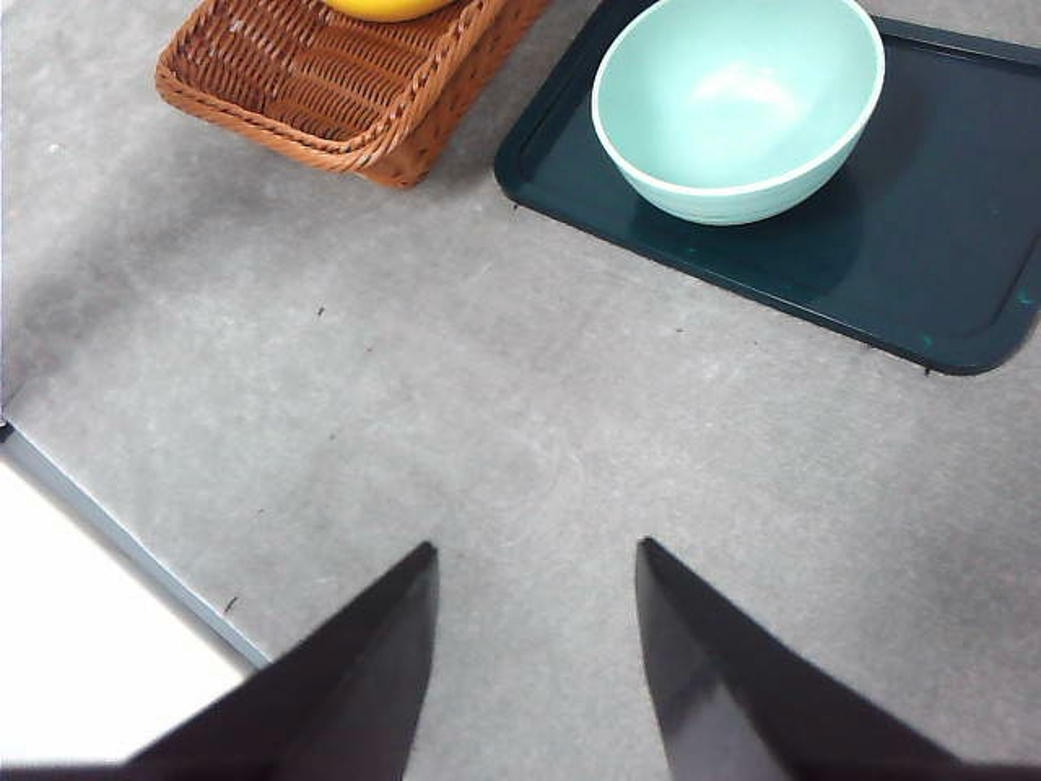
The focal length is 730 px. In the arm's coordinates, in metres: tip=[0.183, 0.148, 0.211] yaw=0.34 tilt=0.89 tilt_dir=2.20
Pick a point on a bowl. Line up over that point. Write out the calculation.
Bowl: pixel (739, 100)
Spot straight below the gripper: (695, 678)
Offset right in the image ≈ 0.049 m
Offset up in the image ≈ 0.266 m
Image right, in the arm's axes = (cos(yaw), sin(yaw)) = (cos(0.34), sin(0.34)) = (0.943, 0.333)
Image up, in the arm's axes = (-sin(yaw), cos(yaw)) = (-0.333, 0.943)
Move = offset right * image right + offset up * image up = 0.049 * (0.943, 0.333) + 0.266 * (-0.333, 0.943) = (-0.042, 0.267) m
Target = tip + move = (0.183, 0.148) + (-0.042, 0.267) = (0.141, 0.415) m
Distance to move = sqrt((-0.042)^2 + 0.267^2) = 0.270 m
Lined up already (within 0.02 m)? 0.270 >= 0.02, so no
